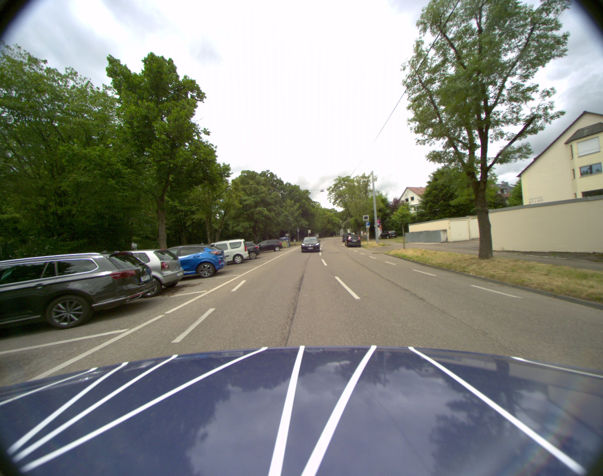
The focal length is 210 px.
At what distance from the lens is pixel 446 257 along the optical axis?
36.5 ft

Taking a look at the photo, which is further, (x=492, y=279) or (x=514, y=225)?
(x=514, y=225)

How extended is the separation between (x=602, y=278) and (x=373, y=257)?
9927mm

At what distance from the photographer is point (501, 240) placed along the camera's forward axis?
12.3m

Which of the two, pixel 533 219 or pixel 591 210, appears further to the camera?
pixel 533 219

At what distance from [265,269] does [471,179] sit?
9.97m

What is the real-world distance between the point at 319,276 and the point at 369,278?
6.48ft

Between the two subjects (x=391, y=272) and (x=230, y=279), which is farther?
(x=391, y=272)

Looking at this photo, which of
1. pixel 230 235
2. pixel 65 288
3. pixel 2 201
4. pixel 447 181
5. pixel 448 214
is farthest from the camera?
pixel 230 235

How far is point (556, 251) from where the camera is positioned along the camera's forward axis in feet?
33.3

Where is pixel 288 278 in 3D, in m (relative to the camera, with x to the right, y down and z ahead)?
(-0.59, 1.57, 8.78)

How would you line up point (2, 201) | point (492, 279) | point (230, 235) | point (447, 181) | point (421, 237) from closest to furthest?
point (492, 279), point (447, 181), point (2, 201), point (421, 237), point (230, 235)

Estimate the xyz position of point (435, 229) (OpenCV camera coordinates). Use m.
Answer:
(14.19, -1.20, 22.68)

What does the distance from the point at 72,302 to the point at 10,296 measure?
90cm

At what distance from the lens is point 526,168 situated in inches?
1076

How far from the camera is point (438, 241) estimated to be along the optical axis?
21.4 m

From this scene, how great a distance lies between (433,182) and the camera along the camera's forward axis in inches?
1343

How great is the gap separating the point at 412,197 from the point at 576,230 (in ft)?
161

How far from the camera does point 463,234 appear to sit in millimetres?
21497

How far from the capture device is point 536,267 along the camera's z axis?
7316mm

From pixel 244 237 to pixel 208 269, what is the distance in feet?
133

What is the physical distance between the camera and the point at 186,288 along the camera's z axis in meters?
7.91

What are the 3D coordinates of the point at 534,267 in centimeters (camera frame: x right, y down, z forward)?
(803, 94, 735)
